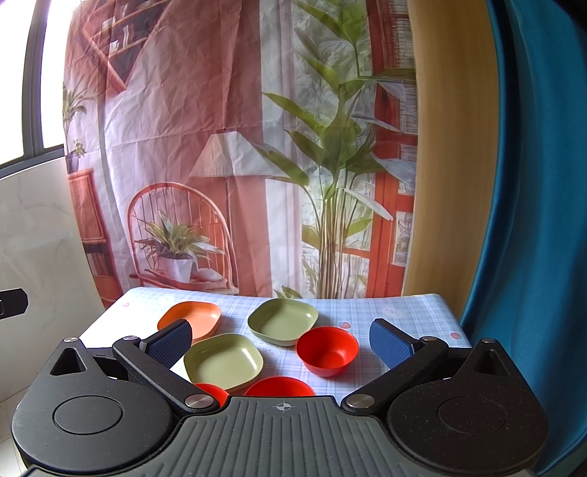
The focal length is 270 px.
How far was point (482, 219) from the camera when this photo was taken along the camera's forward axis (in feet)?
2.092

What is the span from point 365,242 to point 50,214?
131.9 centimetres

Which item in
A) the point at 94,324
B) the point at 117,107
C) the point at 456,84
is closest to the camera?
the point at 456,84

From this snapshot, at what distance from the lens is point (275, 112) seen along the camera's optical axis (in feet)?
2.072

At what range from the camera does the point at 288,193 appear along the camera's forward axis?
28.35 inches

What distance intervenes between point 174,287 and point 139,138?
53.4cm

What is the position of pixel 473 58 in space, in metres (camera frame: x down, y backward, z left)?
(-0.544, -0.460, -0.531)

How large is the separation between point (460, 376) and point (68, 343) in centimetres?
12.7

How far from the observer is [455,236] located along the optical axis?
680 mm

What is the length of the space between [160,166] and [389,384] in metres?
0.861

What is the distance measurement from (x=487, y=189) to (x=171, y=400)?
33.67 inches

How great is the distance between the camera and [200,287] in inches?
35.92

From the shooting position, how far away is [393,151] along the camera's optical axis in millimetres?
609

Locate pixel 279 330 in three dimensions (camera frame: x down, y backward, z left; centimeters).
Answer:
(17.4, -63.1, 0.3)

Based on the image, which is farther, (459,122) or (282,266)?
(282,266)

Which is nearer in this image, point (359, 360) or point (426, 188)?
point (359, 360)

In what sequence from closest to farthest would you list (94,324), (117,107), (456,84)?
(456,84), (94,324), (117,107)

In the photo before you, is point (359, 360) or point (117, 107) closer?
point (359, 360)

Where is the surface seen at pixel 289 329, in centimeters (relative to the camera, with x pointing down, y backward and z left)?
(17.3, -62.8, -2.0)

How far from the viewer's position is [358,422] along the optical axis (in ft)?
0.162

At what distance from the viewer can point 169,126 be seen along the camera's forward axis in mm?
701

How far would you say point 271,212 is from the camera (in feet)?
2.476

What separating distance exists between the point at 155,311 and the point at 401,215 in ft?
2.364
